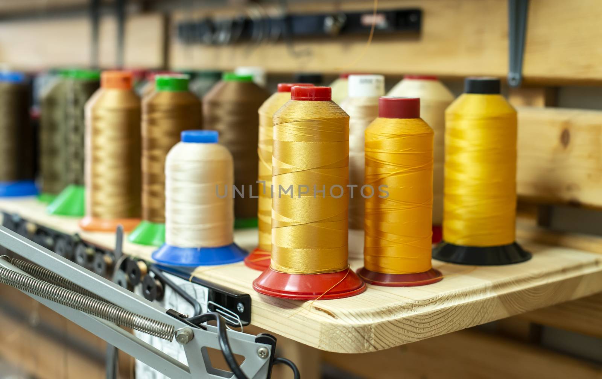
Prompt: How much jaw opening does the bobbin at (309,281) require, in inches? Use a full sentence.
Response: To fit around the bobbin at (309,281), the fingers should spread 2.8 inches.

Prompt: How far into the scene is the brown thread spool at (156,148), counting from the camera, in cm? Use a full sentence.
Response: Relative to the camera, the brown thread spool at (156,148) sits at a depth of 96.4 centimeters.

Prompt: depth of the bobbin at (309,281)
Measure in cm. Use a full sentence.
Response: The camera sees the bobbin at (309,281) at a depth of 78.3 centimeters.

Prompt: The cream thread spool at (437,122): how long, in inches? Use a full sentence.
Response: The estimate for the length of the cream thread spool at (437,122) is 6.0 inches.

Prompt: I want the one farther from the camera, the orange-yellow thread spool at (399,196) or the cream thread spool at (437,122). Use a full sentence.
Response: Depth comparison of the orange-yellow thread spool at (399,196) and the cream thread spool at (437,122): the farther is the cream thread spool.

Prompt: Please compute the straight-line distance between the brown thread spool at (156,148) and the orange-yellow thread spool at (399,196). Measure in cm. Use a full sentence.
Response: The distance separating the brown thread spool at (156,148) and the orange-yellow thread spool at (399,196) is roughly 27.0 centimeters.

